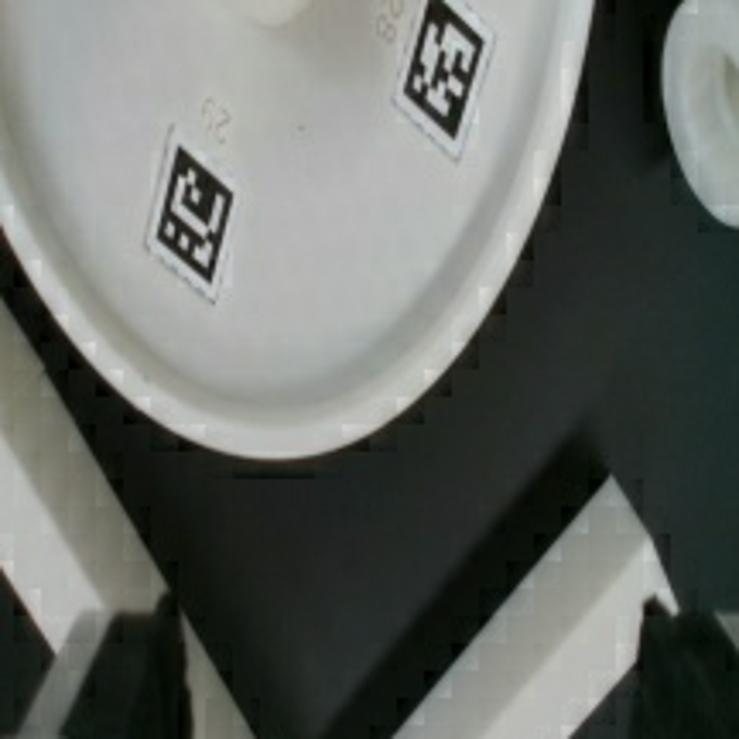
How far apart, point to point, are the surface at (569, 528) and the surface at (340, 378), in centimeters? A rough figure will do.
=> 9 centimetres.
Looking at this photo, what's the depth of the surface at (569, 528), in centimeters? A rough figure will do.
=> 20 centimetres.
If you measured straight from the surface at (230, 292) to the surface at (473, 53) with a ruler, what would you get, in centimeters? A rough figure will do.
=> 9 centimetres.
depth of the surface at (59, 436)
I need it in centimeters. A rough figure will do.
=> 19 centimetres.
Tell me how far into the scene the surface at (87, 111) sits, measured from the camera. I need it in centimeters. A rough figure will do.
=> 17 centimetres.
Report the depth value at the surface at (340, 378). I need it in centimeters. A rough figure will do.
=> 19 centimetres.
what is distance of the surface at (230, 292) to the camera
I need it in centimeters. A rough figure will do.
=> 19 centimetres.
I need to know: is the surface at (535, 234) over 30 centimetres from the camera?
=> No.
